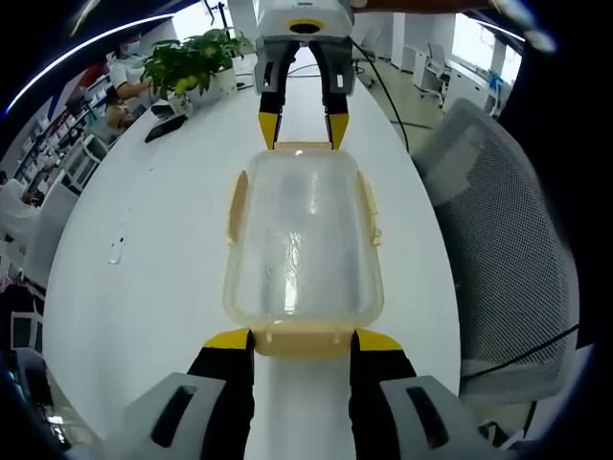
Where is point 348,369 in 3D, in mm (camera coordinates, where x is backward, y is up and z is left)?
(-182, -143, -48)

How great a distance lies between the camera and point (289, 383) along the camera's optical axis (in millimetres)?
179

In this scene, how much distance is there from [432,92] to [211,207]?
3.540 metres

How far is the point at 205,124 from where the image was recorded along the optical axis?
47.0 cm

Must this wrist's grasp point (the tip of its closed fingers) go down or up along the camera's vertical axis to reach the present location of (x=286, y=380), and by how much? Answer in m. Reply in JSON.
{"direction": "down", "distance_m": 0.106}

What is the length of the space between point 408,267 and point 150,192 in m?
0.508

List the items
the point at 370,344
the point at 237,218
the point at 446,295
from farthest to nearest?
the point at 446,295 > the point at 237,218 > the point at 370,344

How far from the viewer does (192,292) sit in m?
0.237

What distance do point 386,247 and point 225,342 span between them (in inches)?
8.77

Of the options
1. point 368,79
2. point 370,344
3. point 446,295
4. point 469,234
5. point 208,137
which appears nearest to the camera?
point 370,344

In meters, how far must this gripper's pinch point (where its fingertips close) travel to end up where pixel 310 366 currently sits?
0.110

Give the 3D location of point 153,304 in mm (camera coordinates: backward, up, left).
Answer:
(-230, -100, 223)

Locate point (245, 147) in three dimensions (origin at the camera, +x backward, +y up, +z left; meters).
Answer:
(-0.379, 0.187, 0.120)

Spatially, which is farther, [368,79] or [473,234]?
[368,79]

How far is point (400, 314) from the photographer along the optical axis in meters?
0.206

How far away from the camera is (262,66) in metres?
0.142

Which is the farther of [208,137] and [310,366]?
[208,137]

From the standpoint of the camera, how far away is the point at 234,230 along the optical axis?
14.0 centimetres

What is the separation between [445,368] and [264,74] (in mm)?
385

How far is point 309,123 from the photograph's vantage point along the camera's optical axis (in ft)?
1.334

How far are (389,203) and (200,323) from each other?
1.024 feet

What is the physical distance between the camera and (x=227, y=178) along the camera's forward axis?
334 mm

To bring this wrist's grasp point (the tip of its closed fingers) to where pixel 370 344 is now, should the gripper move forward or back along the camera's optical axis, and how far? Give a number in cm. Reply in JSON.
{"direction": "back", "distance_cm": 3.8}

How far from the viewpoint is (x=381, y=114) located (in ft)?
1.389

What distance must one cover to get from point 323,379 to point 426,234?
23.5 centimetres

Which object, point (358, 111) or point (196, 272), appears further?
point (358, 111)

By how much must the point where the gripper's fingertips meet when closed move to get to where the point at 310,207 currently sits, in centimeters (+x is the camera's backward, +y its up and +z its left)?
(-6.8, 7.9, -1.0)
